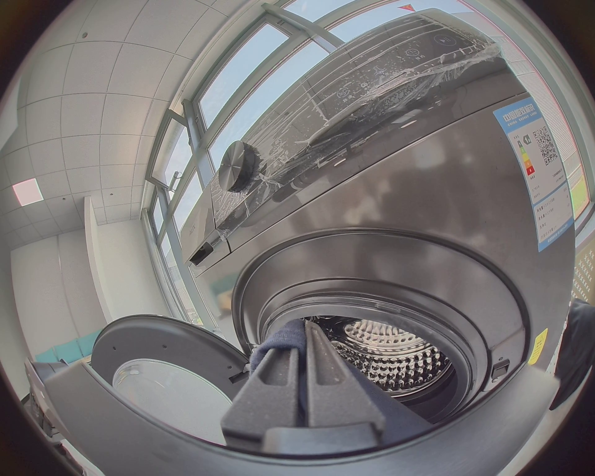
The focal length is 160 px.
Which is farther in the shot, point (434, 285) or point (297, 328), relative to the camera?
point (434, 285)

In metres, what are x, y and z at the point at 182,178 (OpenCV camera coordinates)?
(-1.523, -0.783, 1.781)

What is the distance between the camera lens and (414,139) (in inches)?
3.33

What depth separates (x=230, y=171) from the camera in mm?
166

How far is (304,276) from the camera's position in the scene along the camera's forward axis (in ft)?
0.572

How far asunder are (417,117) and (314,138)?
7.9 cm

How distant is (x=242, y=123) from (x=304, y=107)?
4.907ft

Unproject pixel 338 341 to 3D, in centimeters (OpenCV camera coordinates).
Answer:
(15.0, 37.7, 51.2)

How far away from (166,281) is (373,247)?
364.9cm

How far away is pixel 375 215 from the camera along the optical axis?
0.372 feet

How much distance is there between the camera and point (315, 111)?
0.113 metres

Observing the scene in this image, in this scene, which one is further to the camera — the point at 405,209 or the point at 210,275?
the point at 210,275

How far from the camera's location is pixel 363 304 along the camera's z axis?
13.8 centimetres

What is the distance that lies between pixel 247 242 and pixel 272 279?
0.056m

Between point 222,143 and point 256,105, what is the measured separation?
51.8cm

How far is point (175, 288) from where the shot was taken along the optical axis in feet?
8.532

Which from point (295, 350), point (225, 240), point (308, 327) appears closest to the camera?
point (295, 350)

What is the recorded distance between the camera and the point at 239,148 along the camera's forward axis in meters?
0.156

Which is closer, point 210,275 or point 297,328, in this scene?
point 297,328

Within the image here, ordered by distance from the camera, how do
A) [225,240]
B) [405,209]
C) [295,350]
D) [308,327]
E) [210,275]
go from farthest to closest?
[210,275]
[225,240]
[405,209]
[308,327]
[295,350]

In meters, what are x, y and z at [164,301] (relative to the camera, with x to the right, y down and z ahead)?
(-2.615, 1.256, 2.473)

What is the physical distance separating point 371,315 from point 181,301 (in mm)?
3518

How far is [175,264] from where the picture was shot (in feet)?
7.636
